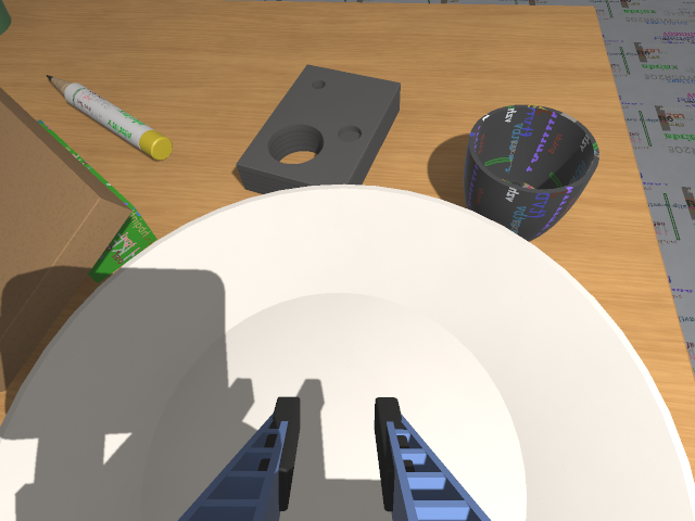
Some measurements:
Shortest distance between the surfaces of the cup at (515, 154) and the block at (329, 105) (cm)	6.3 centimeters
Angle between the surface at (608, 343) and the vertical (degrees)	54°
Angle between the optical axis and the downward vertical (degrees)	33°
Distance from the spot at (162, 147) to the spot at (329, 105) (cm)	12.0 centimeters
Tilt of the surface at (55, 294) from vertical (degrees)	0°
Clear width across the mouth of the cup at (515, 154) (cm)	5.9 centimeters
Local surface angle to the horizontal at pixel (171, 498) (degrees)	0°
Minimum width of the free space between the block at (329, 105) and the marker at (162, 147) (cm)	6.6 centimeters
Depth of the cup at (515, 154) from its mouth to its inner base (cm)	5.0 centimeters
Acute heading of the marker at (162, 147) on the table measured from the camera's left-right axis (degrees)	38°
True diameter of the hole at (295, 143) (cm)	3.6 centimeters
